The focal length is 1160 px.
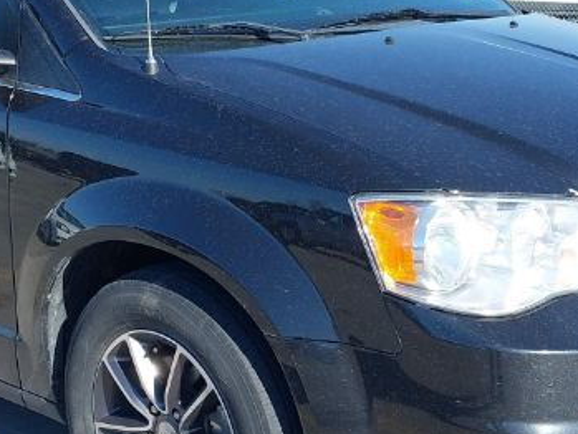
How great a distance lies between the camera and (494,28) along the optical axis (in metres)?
3.49

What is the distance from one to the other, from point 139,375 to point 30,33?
927 mm

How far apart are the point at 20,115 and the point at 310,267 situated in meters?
0.99

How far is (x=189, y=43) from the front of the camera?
3011 millimetres

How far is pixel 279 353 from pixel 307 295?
0.15 metres

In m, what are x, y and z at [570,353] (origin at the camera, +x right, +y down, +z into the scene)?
(0.55, 0.27, 2.28)

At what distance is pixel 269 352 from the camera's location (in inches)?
101

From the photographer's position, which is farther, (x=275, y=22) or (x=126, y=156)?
(x=275, y=22)

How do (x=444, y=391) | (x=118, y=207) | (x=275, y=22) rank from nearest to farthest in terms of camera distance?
(x=444, y=391) → (x=118, y=207) → (x=275, y=22)

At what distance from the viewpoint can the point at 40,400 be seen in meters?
3.17

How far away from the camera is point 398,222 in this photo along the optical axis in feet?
7.73

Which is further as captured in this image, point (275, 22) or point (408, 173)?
point (275, 22)

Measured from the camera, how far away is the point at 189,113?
105 inches

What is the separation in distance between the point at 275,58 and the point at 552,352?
1.07 m

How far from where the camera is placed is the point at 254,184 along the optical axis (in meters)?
2.51

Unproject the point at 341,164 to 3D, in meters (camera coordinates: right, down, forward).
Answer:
(0.11, -0.11, 2.43)

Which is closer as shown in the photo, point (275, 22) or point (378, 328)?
point (378, 328)

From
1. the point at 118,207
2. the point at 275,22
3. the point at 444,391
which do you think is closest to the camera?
the point at 444,391

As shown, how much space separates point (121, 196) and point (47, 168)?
0.29m

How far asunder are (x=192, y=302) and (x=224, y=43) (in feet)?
2.50

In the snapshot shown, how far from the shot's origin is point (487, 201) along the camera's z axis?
2370 mm

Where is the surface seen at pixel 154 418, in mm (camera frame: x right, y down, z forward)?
(-331, 495, 2854)

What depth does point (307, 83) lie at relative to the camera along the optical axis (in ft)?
9.01
